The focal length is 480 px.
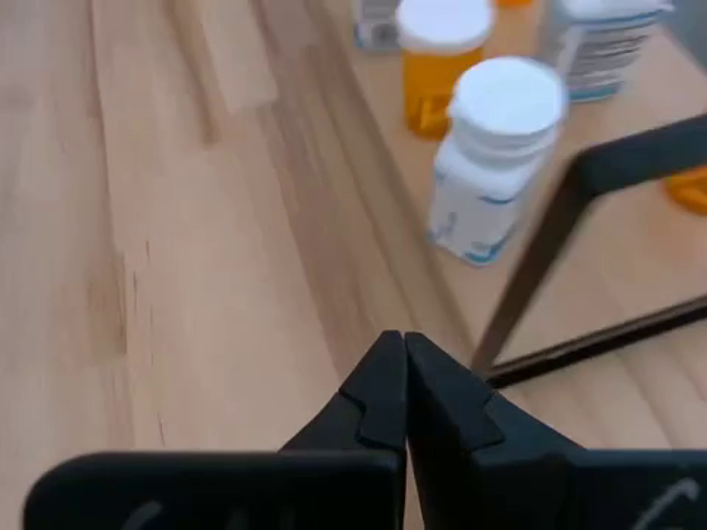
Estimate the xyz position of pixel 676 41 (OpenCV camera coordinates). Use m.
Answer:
(0.206, -0.142, 0.298)

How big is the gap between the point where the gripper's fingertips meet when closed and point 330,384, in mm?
158

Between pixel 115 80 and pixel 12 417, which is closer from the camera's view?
pixel 12 417

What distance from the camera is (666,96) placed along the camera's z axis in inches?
10.85

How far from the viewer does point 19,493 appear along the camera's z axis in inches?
9.62

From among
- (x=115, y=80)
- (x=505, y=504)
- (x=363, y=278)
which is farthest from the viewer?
(x=115, y=80)

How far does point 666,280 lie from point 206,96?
0.33 meters

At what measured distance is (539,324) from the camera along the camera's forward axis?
0.22 meters

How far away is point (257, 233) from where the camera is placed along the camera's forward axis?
309 millimetres

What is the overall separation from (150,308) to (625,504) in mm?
292

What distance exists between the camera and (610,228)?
237mm

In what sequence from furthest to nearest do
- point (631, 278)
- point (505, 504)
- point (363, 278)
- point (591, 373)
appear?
point (363, 278) → point (591, 373) → point (631, 278) → point (505, 504)

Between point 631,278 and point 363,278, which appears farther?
point 363,278

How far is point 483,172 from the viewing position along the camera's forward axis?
181 mm

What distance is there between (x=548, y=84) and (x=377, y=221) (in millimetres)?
148

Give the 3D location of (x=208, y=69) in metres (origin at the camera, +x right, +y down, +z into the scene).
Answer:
(-0.118, -0.159, 0.390)

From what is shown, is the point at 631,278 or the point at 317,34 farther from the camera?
the point at 317,34

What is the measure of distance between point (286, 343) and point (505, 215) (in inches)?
5.59

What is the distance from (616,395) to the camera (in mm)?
242

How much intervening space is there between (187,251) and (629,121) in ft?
0.91

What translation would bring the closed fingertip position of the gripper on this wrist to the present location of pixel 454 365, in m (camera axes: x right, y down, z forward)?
(0.006, -0.001, -0.022)

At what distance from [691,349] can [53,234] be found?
39.5cm

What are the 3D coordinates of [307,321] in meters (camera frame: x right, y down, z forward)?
(-0.027, 0.033, 0.277)

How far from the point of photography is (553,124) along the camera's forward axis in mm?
166

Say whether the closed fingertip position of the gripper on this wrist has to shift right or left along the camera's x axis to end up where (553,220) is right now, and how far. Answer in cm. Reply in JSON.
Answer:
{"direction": "right", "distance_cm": 3.1}

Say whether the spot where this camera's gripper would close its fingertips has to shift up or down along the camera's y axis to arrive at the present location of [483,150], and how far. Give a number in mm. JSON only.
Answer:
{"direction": "up", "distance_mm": 61}

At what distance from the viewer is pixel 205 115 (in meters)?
0.36
